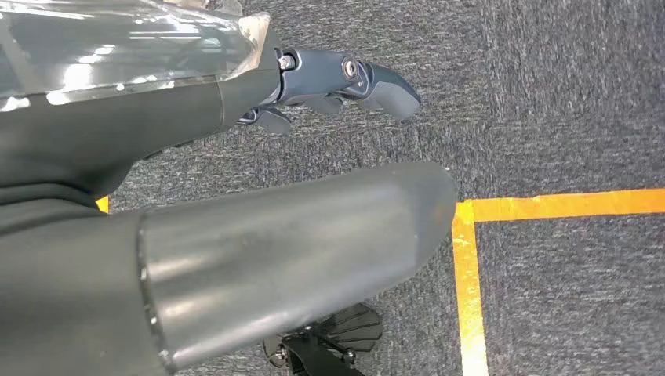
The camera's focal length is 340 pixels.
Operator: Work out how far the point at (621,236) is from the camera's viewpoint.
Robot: 40.4 cm
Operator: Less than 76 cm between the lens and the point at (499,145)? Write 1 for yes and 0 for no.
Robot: 1
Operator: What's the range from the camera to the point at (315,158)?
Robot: 42.9 cm
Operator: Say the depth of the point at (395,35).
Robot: 43.7 cm
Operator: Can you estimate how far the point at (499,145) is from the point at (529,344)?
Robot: 24.2 cm
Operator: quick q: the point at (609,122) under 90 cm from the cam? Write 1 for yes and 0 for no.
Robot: 1
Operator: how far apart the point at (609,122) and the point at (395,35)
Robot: 28.9 cm
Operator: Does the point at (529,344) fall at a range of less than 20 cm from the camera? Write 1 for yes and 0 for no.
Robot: 0
